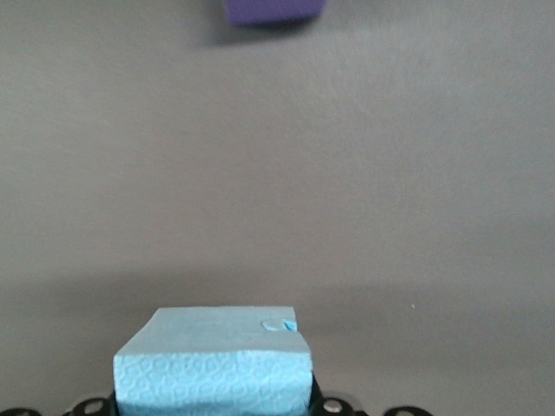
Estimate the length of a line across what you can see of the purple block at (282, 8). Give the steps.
Actual size ≈ 6.3 cm
Endpoints: (223, 8), (323, 8)
Size in the image = 323 - 223 = 100 px
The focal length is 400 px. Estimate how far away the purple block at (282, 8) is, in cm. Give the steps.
Distance = focal length × actual size / size in the image = 400 × 6.3 / 100 = 25.2 cm
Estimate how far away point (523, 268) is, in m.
0.277
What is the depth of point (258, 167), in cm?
27.0
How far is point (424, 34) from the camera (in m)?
0.254
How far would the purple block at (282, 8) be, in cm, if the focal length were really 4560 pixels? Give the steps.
Distance = focal length × actual size / size in the image = 4560 × 6.3 / 100 = 287.3 cm
